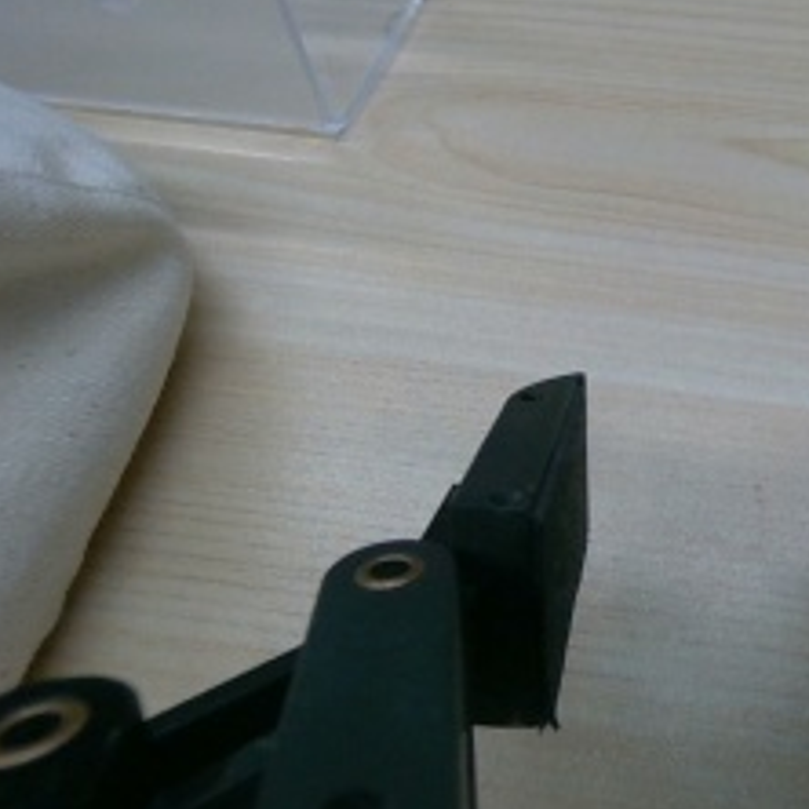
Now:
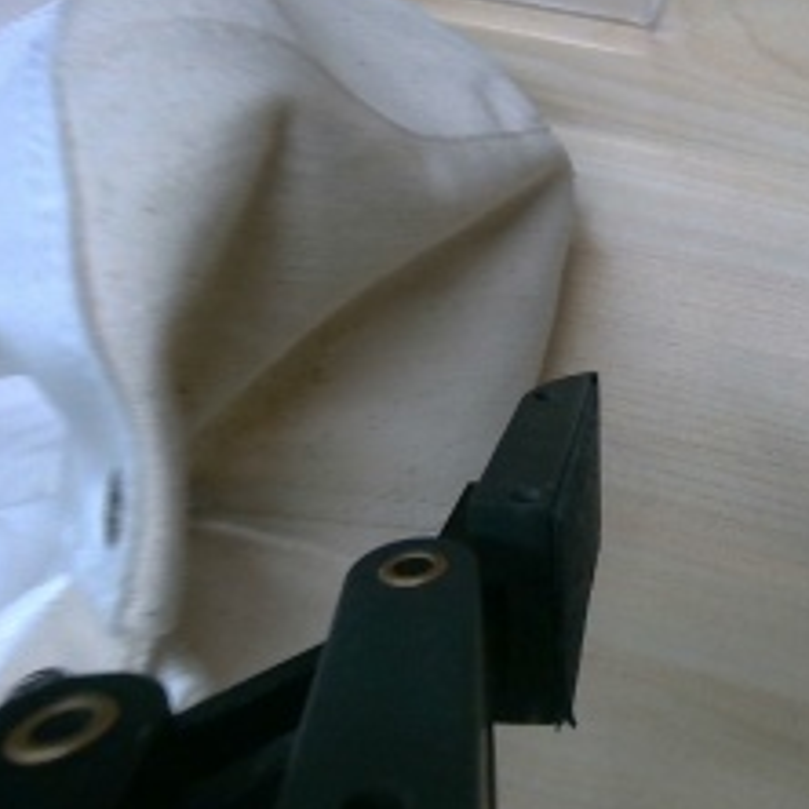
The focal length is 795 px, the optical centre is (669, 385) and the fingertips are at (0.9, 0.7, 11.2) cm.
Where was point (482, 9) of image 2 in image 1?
[151, 128]
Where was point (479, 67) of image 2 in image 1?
[65, 133]
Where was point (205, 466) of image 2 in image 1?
out of view
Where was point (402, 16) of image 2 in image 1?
out of view
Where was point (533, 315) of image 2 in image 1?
[104, 410]
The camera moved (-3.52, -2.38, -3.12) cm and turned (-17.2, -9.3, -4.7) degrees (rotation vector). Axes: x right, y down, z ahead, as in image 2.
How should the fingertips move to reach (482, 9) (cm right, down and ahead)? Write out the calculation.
Same point in image 1: (151, 128)
Lens distortion: small
Without the rotation = (151, 128) rotated by (17.2, 9.3, 4.7) degrees = (287, -176)
Parallax in x = 287 − 482 = -195 px
Pixels from centre = 287 − 669 = -382 px
Depth = (focal length × move right − pixels from centre × move ahead) ÷ parallax = (795 × (-3.52) − (-382) × (-3.12)) ÷ (-195) = (-2798.4 − 1191.84) ÷ (-195) = -3990.24 ÷ (-195) = 20.5 cm
Right of the camera = (x − centre x) × depth ÷ focal length = (482 − 669) × 20.5 ÷ 795 = -4.8 cm
Down from the camera = (y − centre y) × depth ÷ focal length = (9 − 385) × 20.5 ÷ 795 = -9.7 cm
Offset = (right, down, depth) − fingertips = (-4.8, -9.7, 20.5) − (0.9, 0.7, 11.2) = (-5.7, -10.4, 9.3) cm
Between the fingers? no
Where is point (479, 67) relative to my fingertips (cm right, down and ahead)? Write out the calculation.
Same point in image 1: (65, 133)
Lens distortion: small
Without the rotation = (65, 133) rotated by (17.2, 9.3, 4.7) degrees = (206, -170)
Parallax in x = 206 − 479 = -273 px
Pixels from centre = 206 − 669 = -463 px
Depth = (focal length × move right − pixels from centre × move ahead) ÷ parallax = (795 × (-3.52) − (-463) × (-3.12)) ÷ (-273) = (-2798.4 − 1444.56) ÷ (-273) = -4242.96 ÷ (-273) = 15.5 cm
Right of the camera = (x − centre x) × depth ÷ focal length = (479 − 669) × 15.5 ÷ 795 = -3.7 cm
Down from the camera = (y − centre y) × depth ÷ focal length = (67 − 385) × 15.5 ÷ 795 = -6.2 cm
Offset = (right, down, depth) − fingertips = (-3.7, -6.2, 15.5) − (0.9, 0.7, 11.2) = (-4.6, -6.9, 4.3) cm
Between the fingers? no
